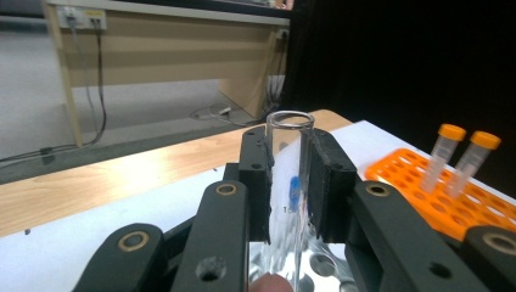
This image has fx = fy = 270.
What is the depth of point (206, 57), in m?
1.537
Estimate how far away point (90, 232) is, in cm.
24.8
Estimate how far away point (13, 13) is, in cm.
271.3
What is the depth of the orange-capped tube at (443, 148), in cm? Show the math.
Actual size ≈ 8.1 cm
Opposite edges: (423, 188), (455, 125)
Size in the image = sqrt((455 - 423)^2 + (188 - 125)^2) = 71 px
Depth = focal length * actual size / size in the image = 270 * 8.1 / 71 = 30.8 cm
